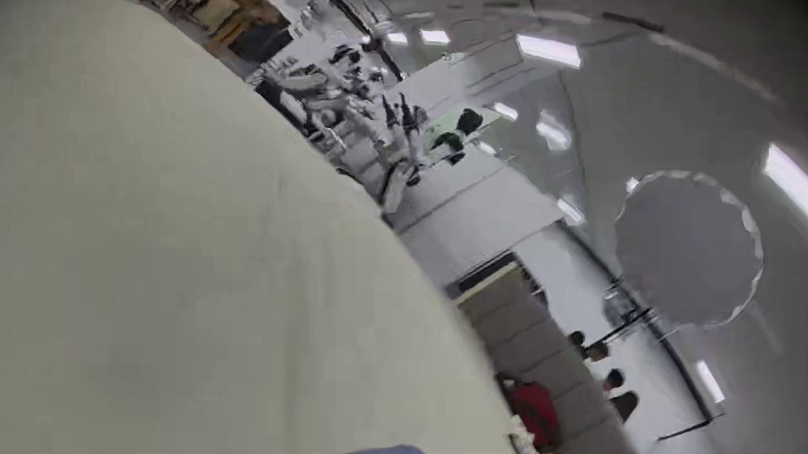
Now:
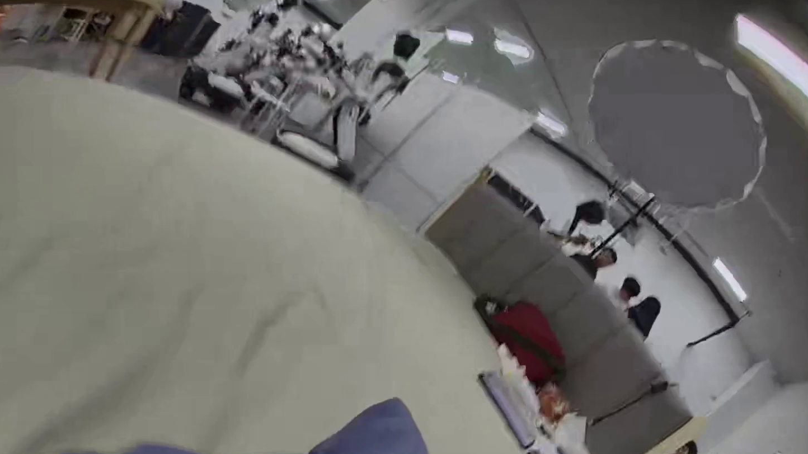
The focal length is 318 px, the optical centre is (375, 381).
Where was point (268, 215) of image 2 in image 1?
[407, 281]
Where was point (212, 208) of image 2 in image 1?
[386, 267]
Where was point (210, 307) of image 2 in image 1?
[422, 353]
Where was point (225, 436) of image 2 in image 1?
[456, 438]
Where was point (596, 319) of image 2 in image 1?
[592, 405]
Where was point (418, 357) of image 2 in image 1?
[488, 412]
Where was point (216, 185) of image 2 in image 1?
[376, 243]
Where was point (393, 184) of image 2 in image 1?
[423, 244]
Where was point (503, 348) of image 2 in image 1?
[516, 417]
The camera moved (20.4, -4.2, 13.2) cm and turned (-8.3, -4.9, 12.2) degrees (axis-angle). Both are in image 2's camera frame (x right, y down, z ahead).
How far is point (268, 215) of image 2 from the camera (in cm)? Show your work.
Match in image 1: (407, 281)
Lens distortion: too large to triangulate
Estimated depth ≈ 38.7 cm
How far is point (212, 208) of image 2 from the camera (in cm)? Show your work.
Match in image 1: (386, 267)
Lens distortion: too large to triangulate
Estimated depth ≈ 30.9 cm
